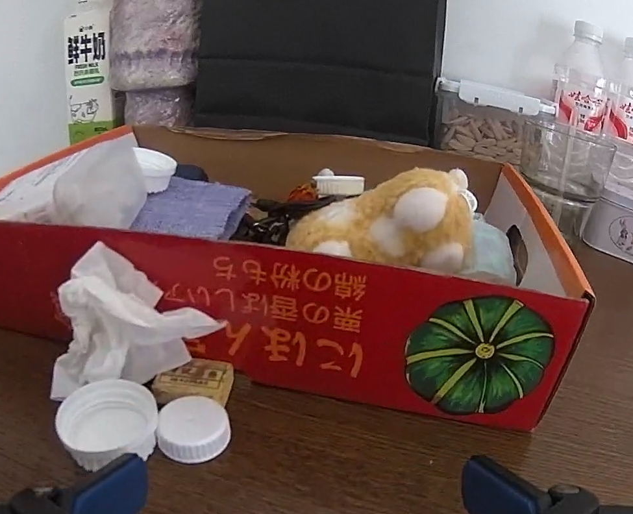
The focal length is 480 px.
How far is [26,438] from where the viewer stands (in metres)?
0.167

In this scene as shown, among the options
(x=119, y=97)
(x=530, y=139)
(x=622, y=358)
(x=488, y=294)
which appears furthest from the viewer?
(x=119, y=97)

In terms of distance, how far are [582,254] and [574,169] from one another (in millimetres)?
81

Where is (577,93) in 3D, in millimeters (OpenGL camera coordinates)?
(271, 185, -437)

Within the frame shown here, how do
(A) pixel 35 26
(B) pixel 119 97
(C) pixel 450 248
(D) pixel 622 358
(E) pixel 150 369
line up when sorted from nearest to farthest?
(E) pixel 150 369, (C) pixel 450 248, (D) pixel 622 358, (B) pixel 119 97, (A) pixel 35 26

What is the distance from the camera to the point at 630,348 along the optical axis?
10.49 inches

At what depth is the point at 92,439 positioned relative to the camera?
0.515 ft

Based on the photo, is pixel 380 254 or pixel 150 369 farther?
pixel 380 254

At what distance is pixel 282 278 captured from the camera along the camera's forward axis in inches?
7.15

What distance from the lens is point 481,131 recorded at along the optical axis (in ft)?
1.453

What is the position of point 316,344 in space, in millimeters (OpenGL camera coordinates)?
(0, -35, -193)

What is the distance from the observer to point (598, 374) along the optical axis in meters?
0.238

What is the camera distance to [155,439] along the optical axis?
0.168m

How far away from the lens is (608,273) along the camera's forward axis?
37.1 cm

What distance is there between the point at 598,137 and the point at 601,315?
0.829 ft

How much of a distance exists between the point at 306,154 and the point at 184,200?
0.144 m

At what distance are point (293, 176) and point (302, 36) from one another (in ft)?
0.563

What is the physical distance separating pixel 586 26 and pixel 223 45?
391 mm

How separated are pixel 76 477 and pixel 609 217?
0.469 m

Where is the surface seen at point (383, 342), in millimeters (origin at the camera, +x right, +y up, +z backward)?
(26, -33, -186)

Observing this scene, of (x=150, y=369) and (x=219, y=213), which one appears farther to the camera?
(x=219, y=213)

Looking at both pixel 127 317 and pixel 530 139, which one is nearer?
pixel 127 317

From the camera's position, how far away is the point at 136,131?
0.413 m
